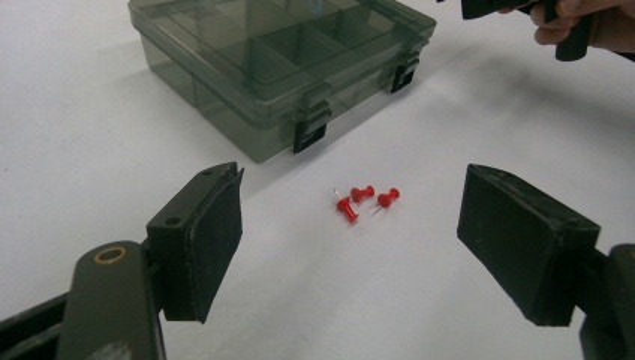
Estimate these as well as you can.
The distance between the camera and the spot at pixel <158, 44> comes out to 205 millimetres.
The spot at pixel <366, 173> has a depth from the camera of 216 millimetres.
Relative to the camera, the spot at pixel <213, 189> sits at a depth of 84 millimetres.
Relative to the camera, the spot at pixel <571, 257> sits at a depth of 68 millimetres.
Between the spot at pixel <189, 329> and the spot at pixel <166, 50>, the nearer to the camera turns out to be the spot at pixel <189, 329>.
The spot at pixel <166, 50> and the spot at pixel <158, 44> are 9 millimetres apart.
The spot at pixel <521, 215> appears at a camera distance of 76 millimetres.
